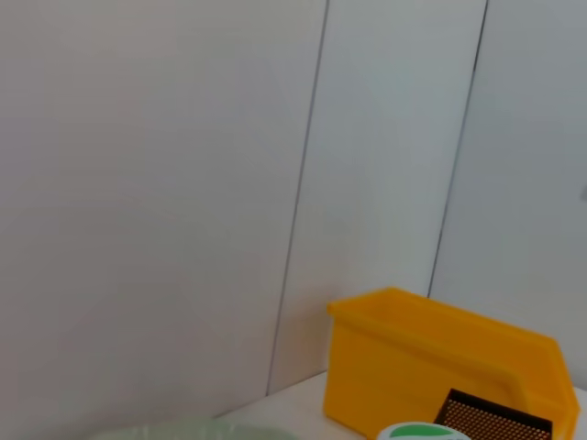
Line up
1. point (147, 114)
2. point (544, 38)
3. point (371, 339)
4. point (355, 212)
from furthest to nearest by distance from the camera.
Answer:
point (544, 38) → point (355, 212) → point (371, 339) → point (147, 114)

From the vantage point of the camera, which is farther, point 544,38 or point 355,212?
point 544,38

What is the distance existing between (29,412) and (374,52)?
47.8 centimetres

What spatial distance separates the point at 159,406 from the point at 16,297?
0.175 m

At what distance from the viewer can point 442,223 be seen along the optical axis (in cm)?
89.6

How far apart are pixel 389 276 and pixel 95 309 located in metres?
0.479

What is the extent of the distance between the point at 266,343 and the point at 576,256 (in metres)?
0.481

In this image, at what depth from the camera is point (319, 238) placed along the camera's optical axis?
2.009ft

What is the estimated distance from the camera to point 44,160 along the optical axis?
33.9 cm

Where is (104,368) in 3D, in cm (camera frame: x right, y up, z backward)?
(-13.4, -10.8, -41.3)

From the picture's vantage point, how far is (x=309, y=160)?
562 millimetres

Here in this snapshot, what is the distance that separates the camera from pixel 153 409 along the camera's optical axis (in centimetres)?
46.4

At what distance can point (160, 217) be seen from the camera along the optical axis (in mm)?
422

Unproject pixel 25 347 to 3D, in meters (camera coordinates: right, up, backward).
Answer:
(-0.166, -0.080, -0.358)

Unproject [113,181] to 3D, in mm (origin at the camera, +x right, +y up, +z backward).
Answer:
(-118, 28, -381)

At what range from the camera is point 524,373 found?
562 millimetres

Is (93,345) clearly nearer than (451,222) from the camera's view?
Yes

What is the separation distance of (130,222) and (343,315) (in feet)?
0.753

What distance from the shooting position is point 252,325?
55.0 cm

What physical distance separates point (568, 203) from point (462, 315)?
0.311 meters

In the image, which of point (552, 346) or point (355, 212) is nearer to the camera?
point (552, 346)

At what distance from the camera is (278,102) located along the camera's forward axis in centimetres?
50.2

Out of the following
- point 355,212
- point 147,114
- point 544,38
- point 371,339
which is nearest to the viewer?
point 147,114
